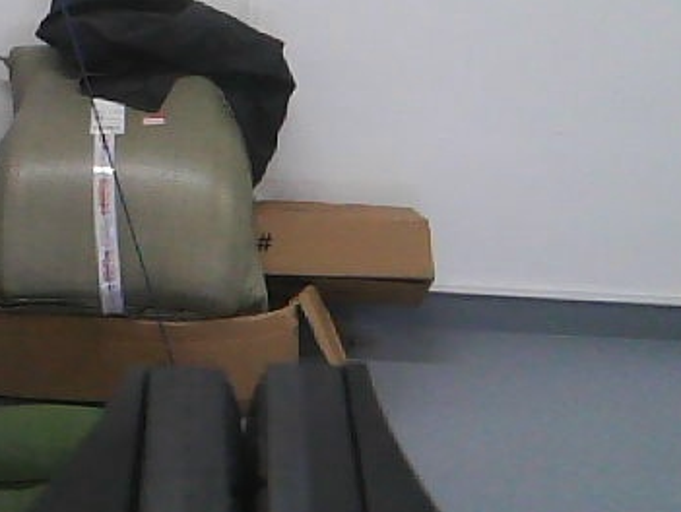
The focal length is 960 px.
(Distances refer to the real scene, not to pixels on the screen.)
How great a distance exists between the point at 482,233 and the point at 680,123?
1.834ft

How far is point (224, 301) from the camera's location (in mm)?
1953

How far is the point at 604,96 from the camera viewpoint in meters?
2.479

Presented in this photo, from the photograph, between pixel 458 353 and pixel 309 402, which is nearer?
pixel 309 402

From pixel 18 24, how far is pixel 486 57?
1178mm

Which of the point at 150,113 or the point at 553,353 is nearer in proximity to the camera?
the point at 150,113

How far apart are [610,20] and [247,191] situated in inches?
40.24

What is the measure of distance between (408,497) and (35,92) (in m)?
2.147

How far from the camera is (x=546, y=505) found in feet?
6.140

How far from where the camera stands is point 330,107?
2.441 meters

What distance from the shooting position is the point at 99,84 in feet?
6.779

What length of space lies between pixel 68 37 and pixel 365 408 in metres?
2.093

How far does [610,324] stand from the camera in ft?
8.797

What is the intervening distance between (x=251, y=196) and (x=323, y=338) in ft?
1.140

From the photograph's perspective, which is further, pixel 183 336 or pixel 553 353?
pixel 553 353

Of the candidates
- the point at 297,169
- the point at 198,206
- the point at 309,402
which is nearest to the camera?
the point at 309,402

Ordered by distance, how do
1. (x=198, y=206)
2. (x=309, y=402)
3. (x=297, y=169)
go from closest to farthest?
1. (x=309, y=402)
2. (x=198, y=206)
3. (x=297, y=169)

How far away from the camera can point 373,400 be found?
0.362 ft

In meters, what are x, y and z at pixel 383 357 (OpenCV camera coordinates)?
(0.103, 0.251, 2.430)

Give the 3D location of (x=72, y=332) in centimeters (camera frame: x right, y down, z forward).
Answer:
(-55.1, 15.9, 195.5)

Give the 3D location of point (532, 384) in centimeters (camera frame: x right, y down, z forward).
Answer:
(45.0, 30.2, 236.7)

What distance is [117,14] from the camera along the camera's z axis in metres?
2.068

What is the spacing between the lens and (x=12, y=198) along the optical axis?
6.170 ft
